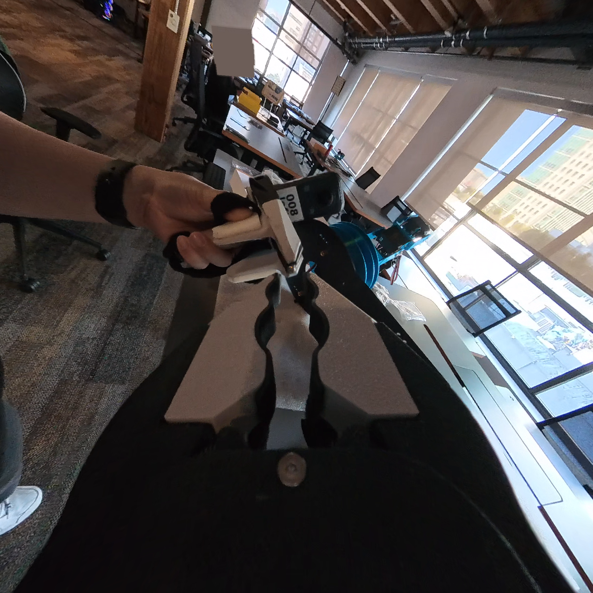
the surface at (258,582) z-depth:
4 cm
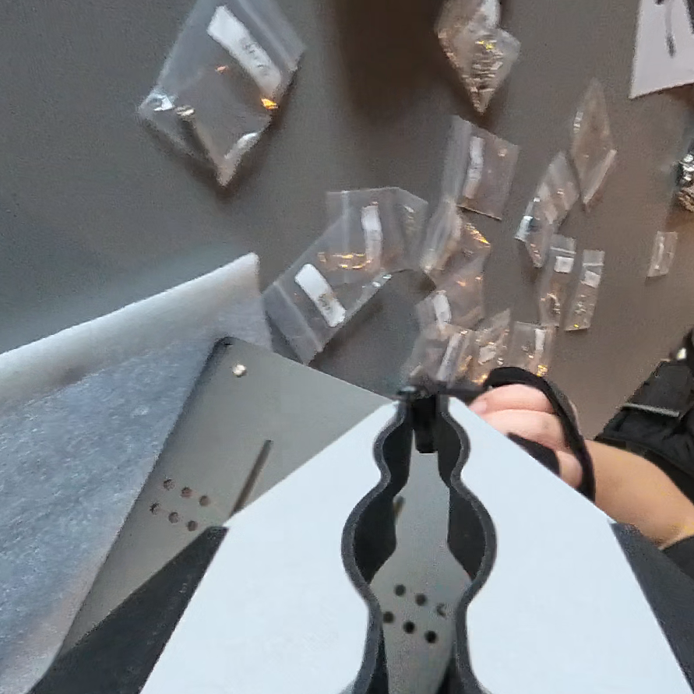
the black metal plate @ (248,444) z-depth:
24 cm
